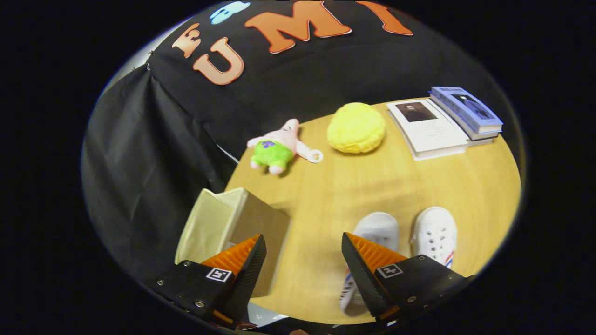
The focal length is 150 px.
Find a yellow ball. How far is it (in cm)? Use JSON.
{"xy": [356, 128], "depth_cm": 32.1}
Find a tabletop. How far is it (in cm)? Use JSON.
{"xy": [335, 195], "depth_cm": 35.5}
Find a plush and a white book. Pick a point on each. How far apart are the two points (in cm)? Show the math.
Plush: pixel (277, 147), depth ≈ 44.6 cm
White book: pixel (426, 128), depth ≈ 28.5 cm
Difference in the image plane ≈ 40.5 cm
Depth difference = 44.6 − 28.5 = 16.1 cm
Total distance = √(difference in the image plane² + depth difference²) = √(40.5² + 16.1²) = 43.6 cm
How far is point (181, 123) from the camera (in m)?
0.737
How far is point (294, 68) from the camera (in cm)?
50.4
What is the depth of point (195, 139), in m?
0.833
